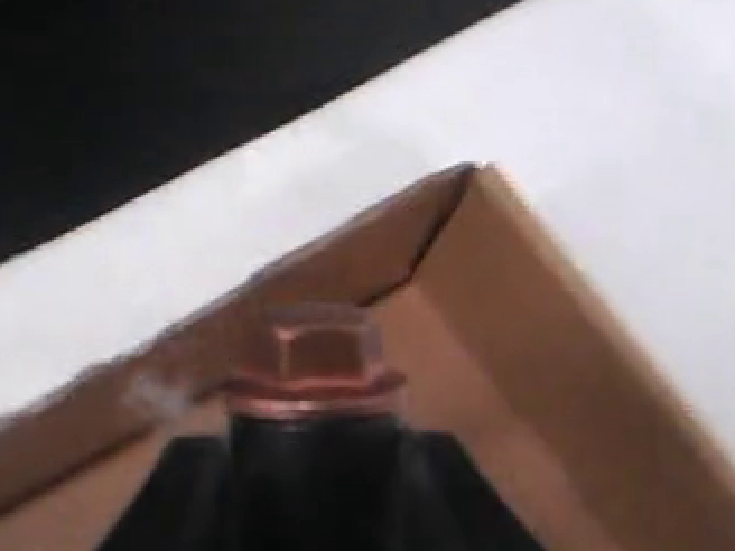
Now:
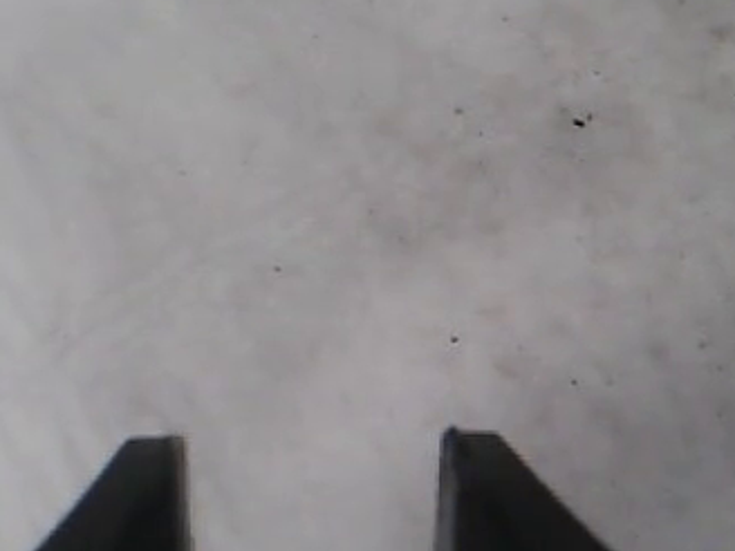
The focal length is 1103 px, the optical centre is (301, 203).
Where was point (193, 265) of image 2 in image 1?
out of view
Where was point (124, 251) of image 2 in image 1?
out of view
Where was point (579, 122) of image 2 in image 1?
out of view
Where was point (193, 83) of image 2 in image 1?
out of view
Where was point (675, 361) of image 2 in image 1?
out of view
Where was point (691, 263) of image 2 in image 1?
out of view
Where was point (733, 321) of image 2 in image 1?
out of view
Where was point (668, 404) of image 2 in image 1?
out of view
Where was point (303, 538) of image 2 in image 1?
out of view
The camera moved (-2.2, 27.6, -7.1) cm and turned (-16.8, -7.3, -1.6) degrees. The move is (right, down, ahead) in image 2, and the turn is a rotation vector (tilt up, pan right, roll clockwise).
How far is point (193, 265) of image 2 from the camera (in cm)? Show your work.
Same point in image 1: out of view, so can't triangulate
Depth ≈ 26.0 cm
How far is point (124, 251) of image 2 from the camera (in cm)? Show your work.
Same point in image 1: out of view, so can't triangulate
Depth ≈ 26.1 cm
